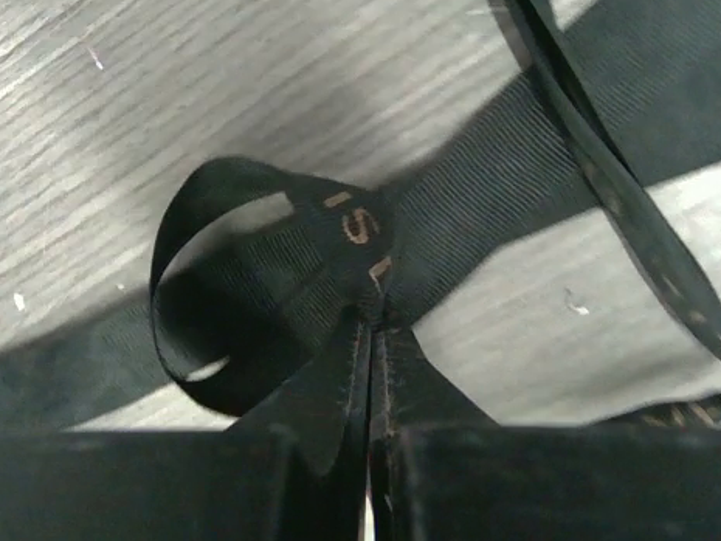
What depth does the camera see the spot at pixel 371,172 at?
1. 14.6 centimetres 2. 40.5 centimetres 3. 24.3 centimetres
1. 14.6 centimetres
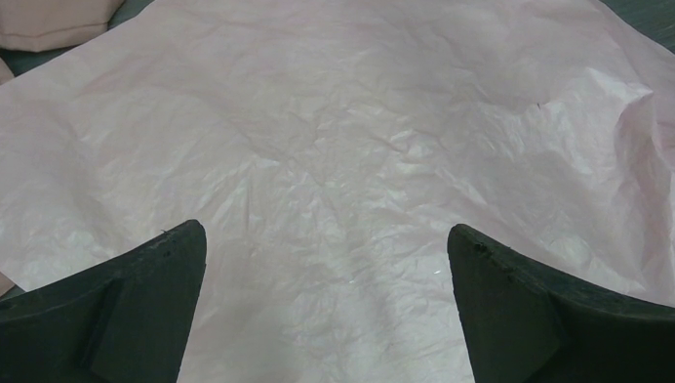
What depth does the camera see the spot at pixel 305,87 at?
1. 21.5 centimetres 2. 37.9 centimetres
2. 37.9 centimetres
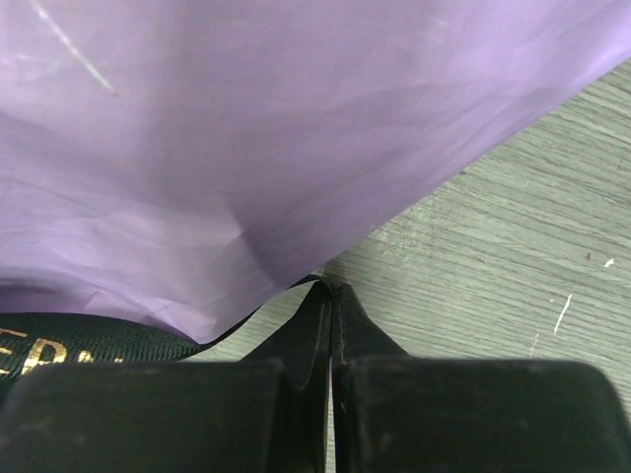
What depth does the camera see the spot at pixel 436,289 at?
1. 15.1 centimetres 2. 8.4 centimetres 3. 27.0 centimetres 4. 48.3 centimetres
1. 15.1 centimetres
